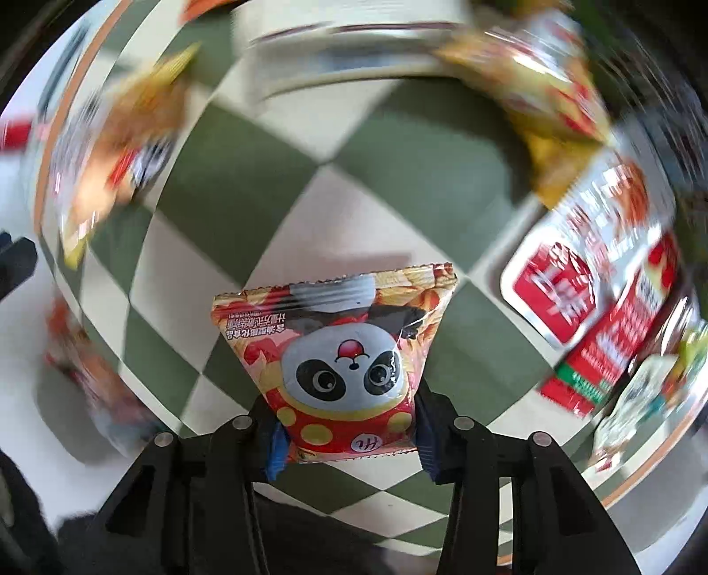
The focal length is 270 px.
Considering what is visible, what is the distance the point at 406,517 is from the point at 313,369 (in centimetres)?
20.9

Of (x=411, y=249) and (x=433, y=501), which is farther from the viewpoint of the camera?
(x=433, y=501)

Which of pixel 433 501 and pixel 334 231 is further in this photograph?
pixel 433 501

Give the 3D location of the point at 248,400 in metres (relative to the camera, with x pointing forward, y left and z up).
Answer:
(0.150, 0.064, -0.063)

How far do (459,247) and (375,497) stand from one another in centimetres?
18.8

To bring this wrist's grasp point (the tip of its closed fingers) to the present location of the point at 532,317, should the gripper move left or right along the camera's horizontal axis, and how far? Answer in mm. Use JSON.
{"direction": "right", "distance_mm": 79}

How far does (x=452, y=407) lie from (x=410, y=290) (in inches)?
1.77

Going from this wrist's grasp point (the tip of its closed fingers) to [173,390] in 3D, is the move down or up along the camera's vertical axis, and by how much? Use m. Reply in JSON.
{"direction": "down", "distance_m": 0.032}

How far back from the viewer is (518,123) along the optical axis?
75 mm

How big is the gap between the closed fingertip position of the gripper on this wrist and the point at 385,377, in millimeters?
54

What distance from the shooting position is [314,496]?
0.18 m

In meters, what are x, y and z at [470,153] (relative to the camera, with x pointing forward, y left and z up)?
(0.089, -0.046, 0.057)

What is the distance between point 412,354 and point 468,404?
0.252ft

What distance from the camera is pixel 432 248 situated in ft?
0.34

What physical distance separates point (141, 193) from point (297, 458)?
0.16m

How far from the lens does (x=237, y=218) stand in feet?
0.37

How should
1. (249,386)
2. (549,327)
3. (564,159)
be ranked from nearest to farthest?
1. (564,159)
2. (549,327)
3. (249,386)

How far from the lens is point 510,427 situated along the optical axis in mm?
130

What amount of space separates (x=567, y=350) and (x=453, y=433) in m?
0.09

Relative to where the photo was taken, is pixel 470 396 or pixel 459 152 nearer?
pixel 459 152

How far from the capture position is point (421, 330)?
7.7 centimetres

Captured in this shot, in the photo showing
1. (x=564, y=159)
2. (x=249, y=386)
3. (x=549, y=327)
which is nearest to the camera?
(x=564, y=159)

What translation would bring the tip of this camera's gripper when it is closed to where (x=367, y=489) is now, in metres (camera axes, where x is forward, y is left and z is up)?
(0.036, -0.010, -0.105)

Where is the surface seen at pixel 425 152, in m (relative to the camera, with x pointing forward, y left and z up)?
(0.092, -0.028, 0.057)

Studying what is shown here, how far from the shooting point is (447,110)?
84 mm

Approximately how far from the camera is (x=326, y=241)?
4.32 inches

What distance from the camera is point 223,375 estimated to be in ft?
0.48
